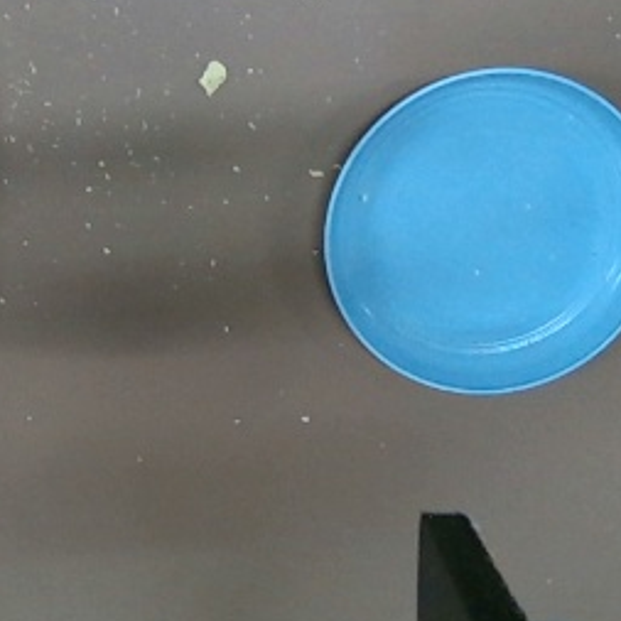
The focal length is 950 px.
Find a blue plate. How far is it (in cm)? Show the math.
Position in the image: (497, 207)
Edges: (423, 89), (565, 372)
Size in pixels = √((565 - 423)² + (372 - 89)²) = 317 px
Physical size ≈ 19.5 cm
Depth = focal length × physical size / size in pixels = 950 × 19.5 / 317 = 58.4 cm
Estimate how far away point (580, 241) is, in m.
0.568
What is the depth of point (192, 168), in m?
0.567
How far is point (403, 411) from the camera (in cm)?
60.3
